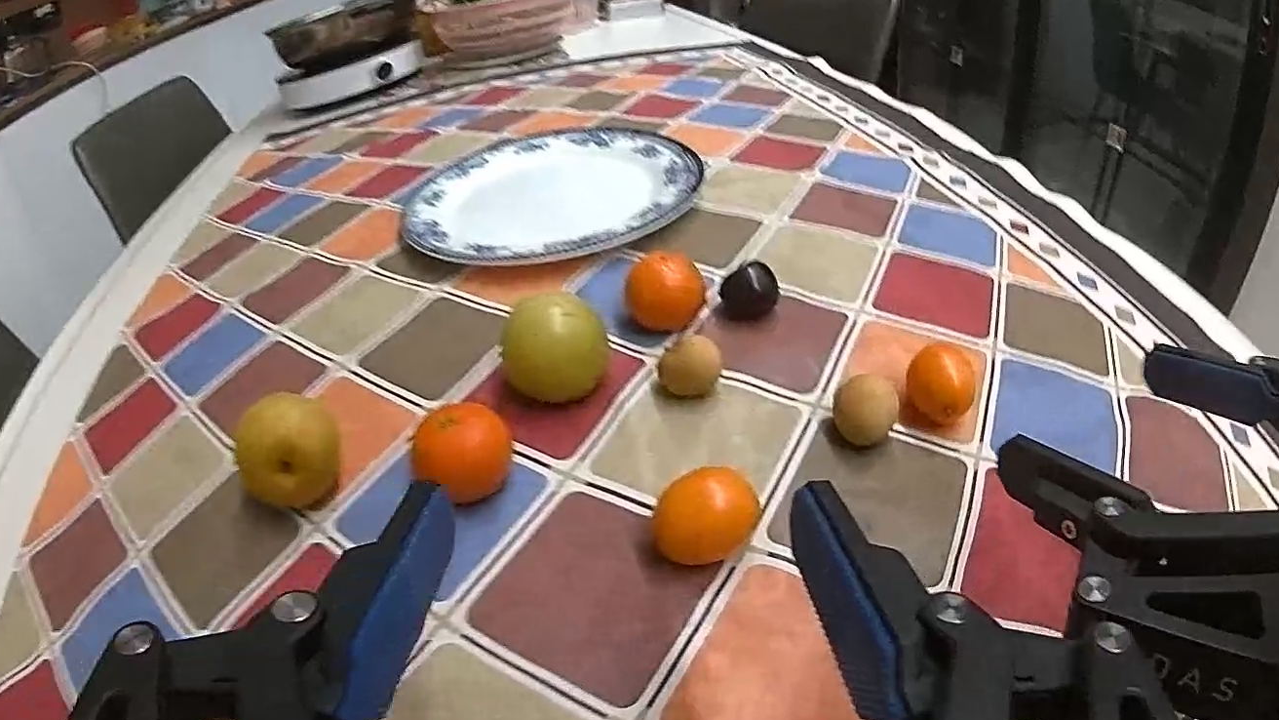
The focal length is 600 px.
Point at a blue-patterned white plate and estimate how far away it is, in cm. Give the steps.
Position in the image: (565, 193)
Opposite edges: (402, 223), (702, 170)
Size in pixels = sqrt((702 - 402)**2 + (223 - 170)**2) = 305 px
Physical size ~ 21.3 cm
Distance from the camera = focal length * physical size / size in pixels = 600 * 21.3 / 305 = 41.9 cm
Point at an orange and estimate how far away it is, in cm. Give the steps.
Position in the image: (706, 515)
Opposite edges: (656, 547), (751, 485)
Size in pixels = sqrt((751 - 656)**2 + (547 - 485)**2) = 113 px
Physical size ~ 3.7 cm
Distance from the camera = focal length * physical size / size in pixels = 600 * 3.7 / 113 = 19.6 cm
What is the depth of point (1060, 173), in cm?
117.0
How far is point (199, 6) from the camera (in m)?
1.470
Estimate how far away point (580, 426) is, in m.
0.250
